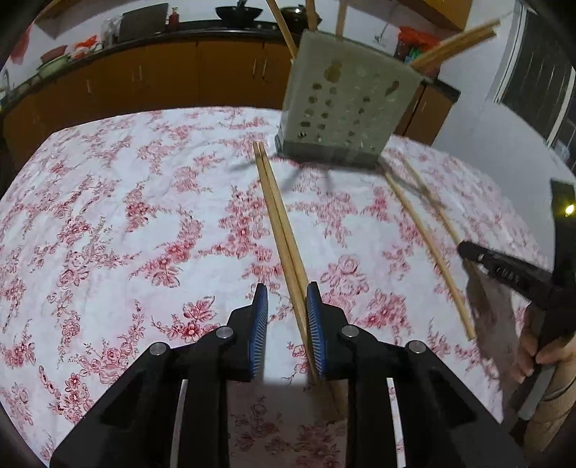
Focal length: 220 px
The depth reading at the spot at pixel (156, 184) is 17.9 cm.
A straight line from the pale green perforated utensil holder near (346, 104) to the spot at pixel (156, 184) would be 20.1 cm long.
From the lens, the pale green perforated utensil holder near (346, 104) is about 19.2 cm away.
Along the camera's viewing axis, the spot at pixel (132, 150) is 20.5 cm out.
